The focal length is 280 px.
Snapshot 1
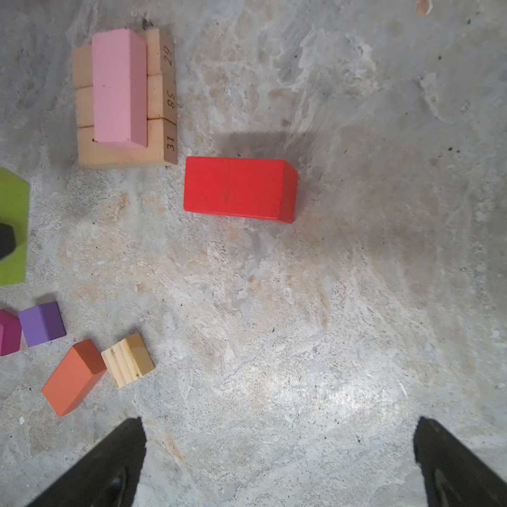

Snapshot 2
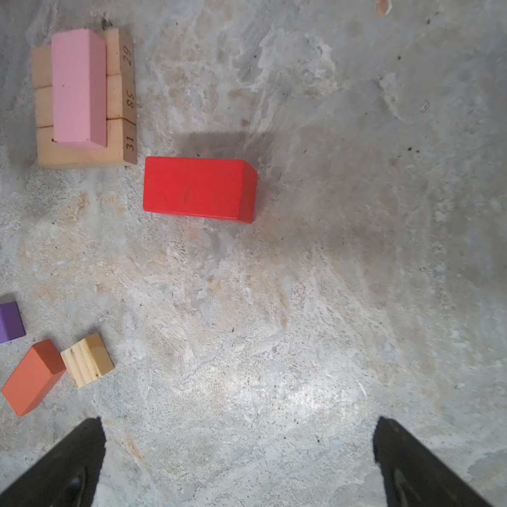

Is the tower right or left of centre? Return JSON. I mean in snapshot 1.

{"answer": "left"}

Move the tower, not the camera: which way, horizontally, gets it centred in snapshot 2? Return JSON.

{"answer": "right"}

